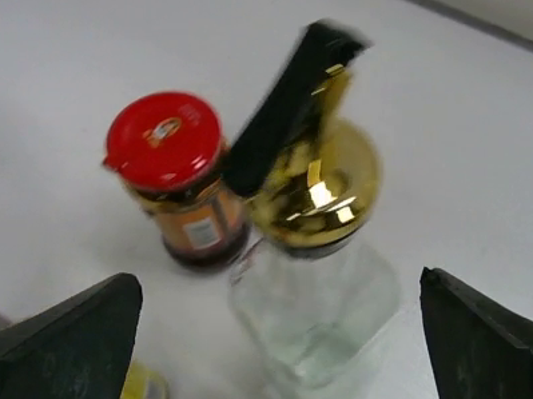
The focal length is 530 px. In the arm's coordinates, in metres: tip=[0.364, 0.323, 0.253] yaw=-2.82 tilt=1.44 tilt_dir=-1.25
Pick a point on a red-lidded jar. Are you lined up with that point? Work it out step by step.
Red-lidded jar: pixel (166, 147)
Spot straight below the gripper: (279, 282)
Gap right in the picture ≈ -0.069 m
Gap up in the picture ≈ 0.120 m
Picture right, in the arm's axes = (cos(yaw), sin(yaw)) = (cos(-2.82), sin(-2.82)) = (-0.949, -0.316)
Picture up, in the arm's axes = (-sin(yaw), cos(yaw)) = (0.316, -0.949)
Move = gap right · picture right + gap up · picture up = -0.069 · (-0.949, -0.316) + 0.120 · (0.316, -0.949) = (0.103, -0.092) m
Target = tip + move = (0.364, 0.323) + (0.103, -0.092) = (0.467, 0.231) m
Distance to move = √(0.103² + (-0.092)²) = 0.138 m
Lined up (within 0.02 m)? 0.138 ≥ 0.02, so no
